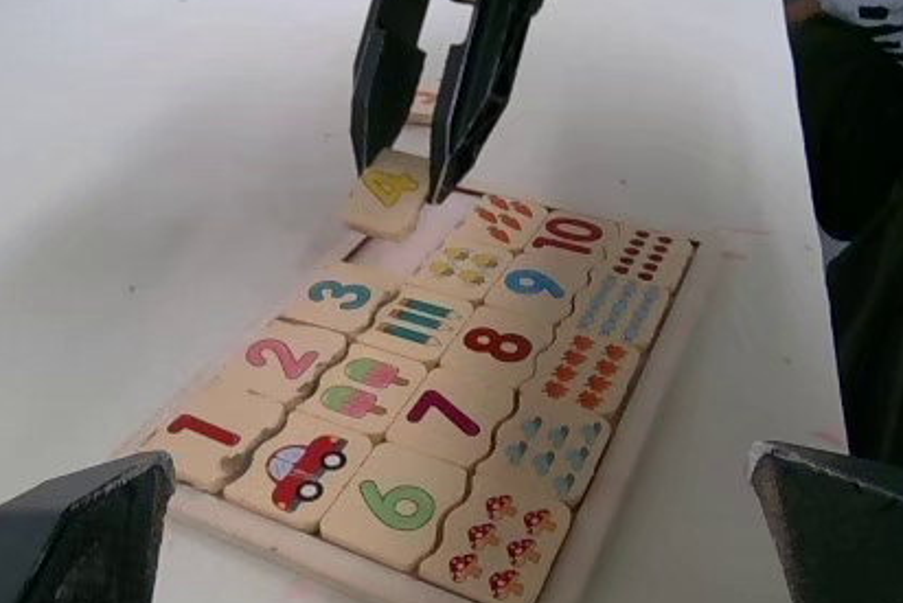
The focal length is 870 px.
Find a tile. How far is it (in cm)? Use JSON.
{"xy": [391, 509], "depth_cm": 22.1}
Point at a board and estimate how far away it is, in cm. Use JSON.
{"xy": [424, 441], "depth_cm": 24.0}
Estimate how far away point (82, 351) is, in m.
0.274
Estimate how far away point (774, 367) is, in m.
0.272
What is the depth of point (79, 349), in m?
0.276
